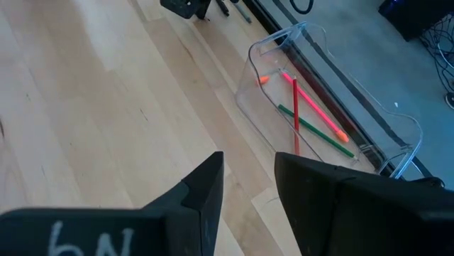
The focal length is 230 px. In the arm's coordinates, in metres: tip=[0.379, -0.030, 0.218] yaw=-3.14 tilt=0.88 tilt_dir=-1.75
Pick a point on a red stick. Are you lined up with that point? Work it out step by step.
Red stick: at (295, 82)
Going straight down, the gripper lands at: (198, 222)
Gap right in the image ≈ 0.169 m
Gap up in the image ≈ 0.254 m
Image right, in the arm's axes = (cos(yaw), sin(yaw)) = (cos(-3.14), sin(-3.14)) = (-1.000, -0.002)
Image up, in the arm's axes = (-sin(yaw), cos(yaw)) = (0.002, -1.000)
Move = gap right × image right + gap up × image up = 0.169 × (-1.000, -0.002) + 0.254 × (0.002, -1.000) = (-0.168, -0.254) m
New position = tip + move = (0.379, -0.030) + (-0.168, -0.254) = (0.211, -0.284) m
Distance to move = √((-0.168)² + (-0.254)²) = 0.305 m
Lined up (within 0.02 m)? 0.305 ≥ 0.02, so no
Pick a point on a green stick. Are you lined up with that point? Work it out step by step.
Green stick: at (314, 130)
Going straight down, the gripper lands at: (198, 222)
Gap right in the image ≈ 0.198 m
Gap up in the image ≈ 0.159 m
Image right, in the arm's axes = (cos(yaw), sin(yaw)) = (cos(-3.14), sin(-3.14)) = (-1.000, -0.002)
Image up, in the arm's axes = (-sin(yaw), cos(yaw)) = (0.002, -1.000)
Move = gap right × image right + gap up × image up = 0.198 × (-1.000, -0.002) + 0.159 × (0.002, -1.000) = (-0.198, -0.159) m
New position = tip + move = (0.379, -0.030) + (-0.198, -0.159) = (0.181, -0.189) m
Distance to move = √((-0.198)² + (-0.159)²) = 0.254 m
Lined up (within 0.02 m)? 0.254 ≥ 0.02, so no
